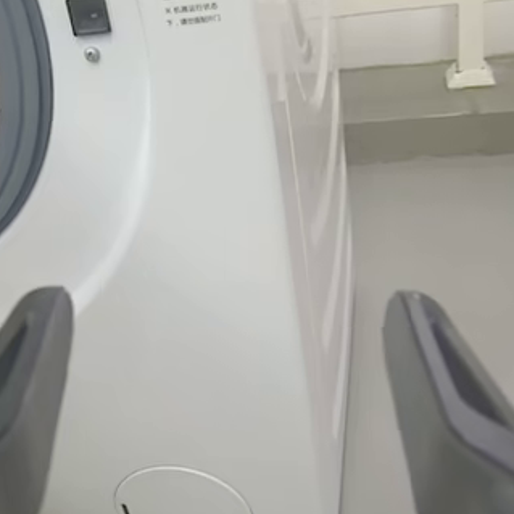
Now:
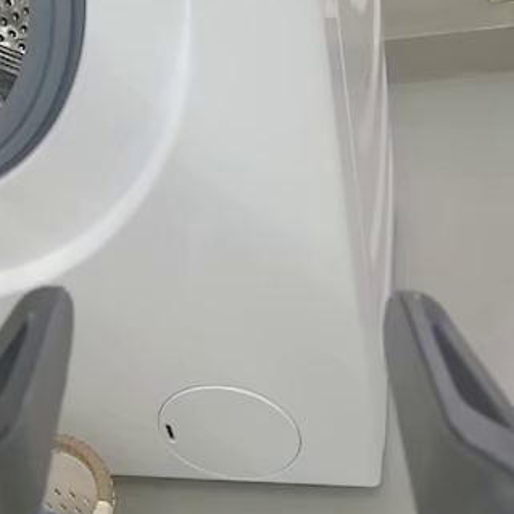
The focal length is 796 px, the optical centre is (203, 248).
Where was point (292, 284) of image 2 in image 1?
[245, 370]
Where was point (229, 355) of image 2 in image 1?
[184, 436]
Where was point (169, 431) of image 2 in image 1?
[125, 510]
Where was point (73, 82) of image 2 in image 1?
[39, 173]
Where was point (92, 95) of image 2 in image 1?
[57, 185]
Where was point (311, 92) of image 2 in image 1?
[262, 192]
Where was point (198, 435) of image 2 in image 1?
out of view
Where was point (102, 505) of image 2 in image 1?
out of view
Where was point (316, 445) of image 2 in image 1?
out of view
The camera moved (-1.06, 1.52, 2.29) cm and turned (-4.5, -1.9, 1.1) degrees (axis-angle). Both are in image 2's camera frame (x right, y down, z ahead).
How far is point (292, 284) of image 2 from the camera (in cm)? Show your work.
In image 1: (245, 370)
Lens distortion: small
Corrected for the turn = (245, 370) rotated by (4.5, 1.9, -1.1) degrees = (273, 306)
Parallax in y = 306 - 284 = 22 px
Pixels from centre = 306 - 248 = 58 px
Depth = (focal length · move down - pixels from centre · move ahead) / parallax = (796 · 1.52 - 58 · 2.29) / 22 = (1209.92 - 132.82) / 22 = 1077.1 / 22 = 49.0 cm
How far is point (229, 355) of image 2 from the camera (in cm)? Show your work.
In image 1: (184, 436)
Lens distortion: small
Corrected for the turn = (184, 436) rotated by (4.5, 1.9, -1.1) degrees = (213, 371)
Parallax in x = 213 - 229 = -16 px
Pixels from centre = 213 - 203 = 10 px
Depth = (focal length · move right - pixels from centre · move ahead) / parallax = (796 · (-1.06) - 10 · 2.29) / (-16) = (-843.76 - 22.9) / (-16) = -866.66 / (-16) = 54.2 cm
